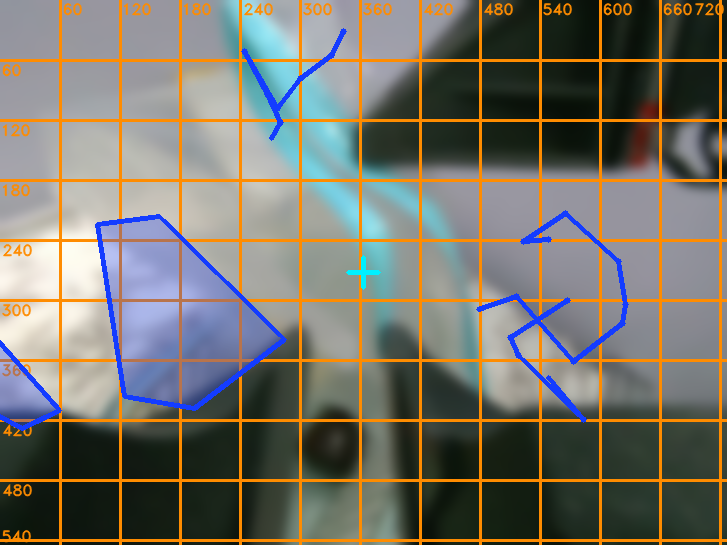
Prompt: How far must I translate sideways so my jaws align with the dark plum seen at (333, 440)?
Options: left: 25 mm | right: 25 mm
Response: left: 25 mm

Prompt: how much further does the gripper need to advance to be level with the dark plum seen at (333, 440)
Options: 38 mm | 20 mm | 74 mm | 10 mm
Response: 74 mm

